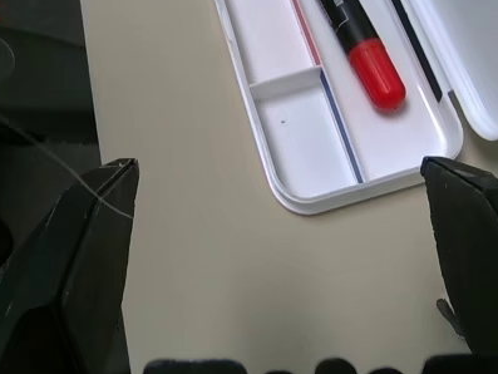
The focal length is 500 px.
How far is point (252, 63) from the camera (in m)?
0.247
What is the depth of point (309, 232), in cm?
21.7
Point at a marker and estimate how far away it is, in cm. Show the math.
Location: (343, 9)
Opposite edges: (327, 17), (358, 1)
Span in the image = √((358 - 327)² + (17 - 1)²) = 35 px
Real span ≈ 1.7 cm
Depth = focal length × real span / span in the image = 500 × 1.7 / 35 = 24.3 cm
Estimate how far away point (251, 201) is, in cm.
22.4
